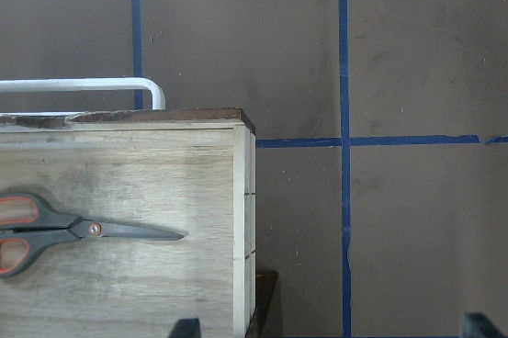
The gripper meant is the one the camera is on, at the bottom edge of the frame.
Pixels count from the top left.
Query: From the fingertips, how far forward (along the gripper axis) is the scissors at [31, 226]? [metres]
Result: 0.226 metres
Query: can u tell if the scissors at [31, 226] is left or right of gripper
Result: Left
